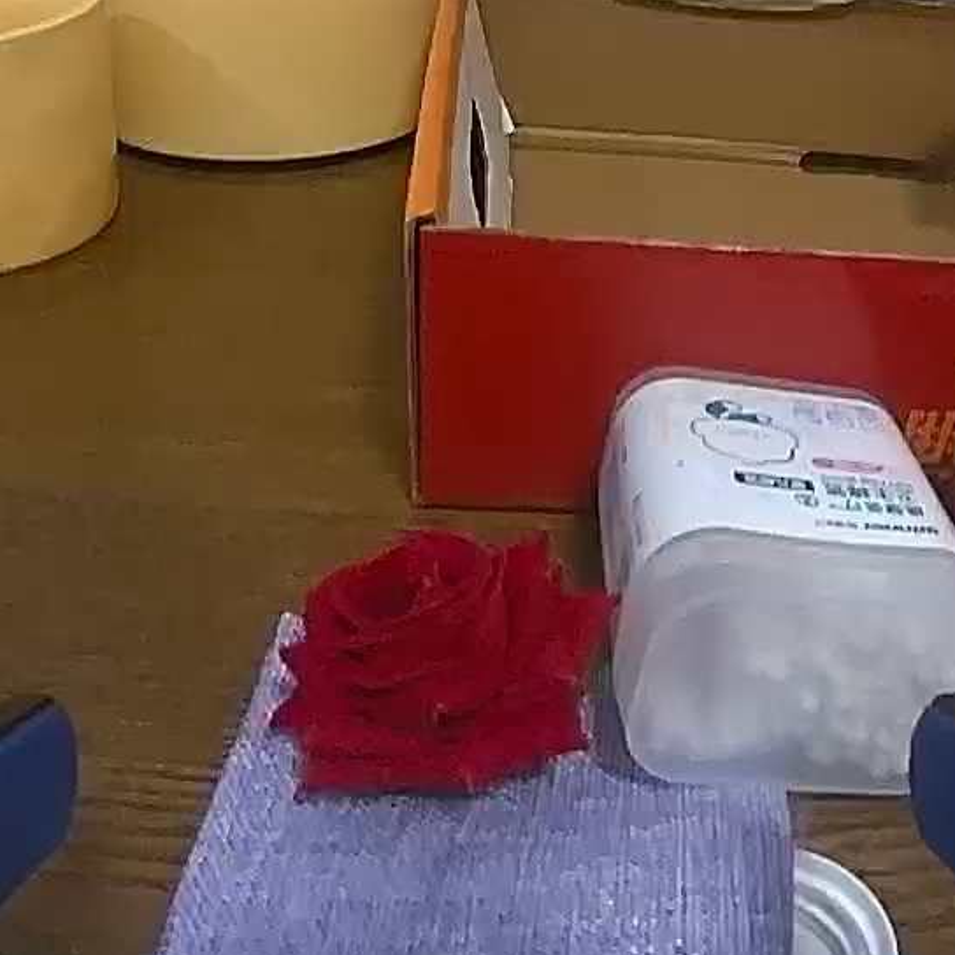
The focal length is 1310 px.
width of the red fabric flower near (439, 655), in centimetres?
I'd estimate 5.1 centimetres.
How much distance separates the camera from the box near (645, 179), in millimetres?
That's 466 millimetres.
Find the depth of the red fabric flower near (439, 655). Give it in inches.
Roughly 8.3 inches.
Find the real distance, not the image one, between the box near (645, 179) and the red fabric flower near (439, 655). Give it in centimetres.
~28.8 centimetres
